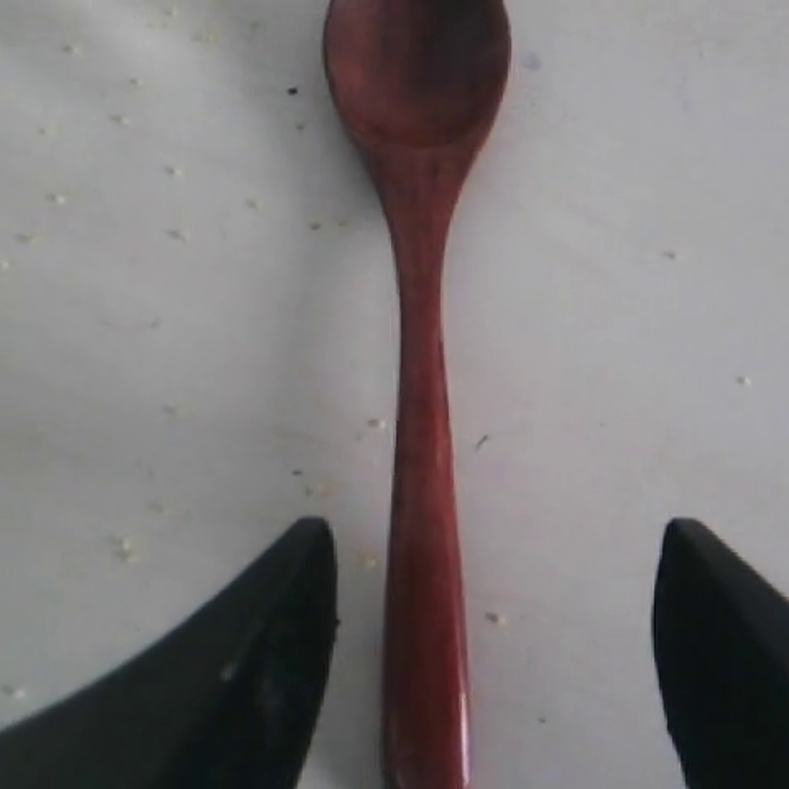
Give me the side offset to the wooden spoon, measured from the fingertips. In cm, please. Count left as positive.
1.8
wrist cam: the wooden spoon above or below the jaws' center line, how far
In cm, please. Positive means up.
7.0
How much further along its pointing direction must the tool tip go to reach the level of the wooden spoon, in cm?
9.2
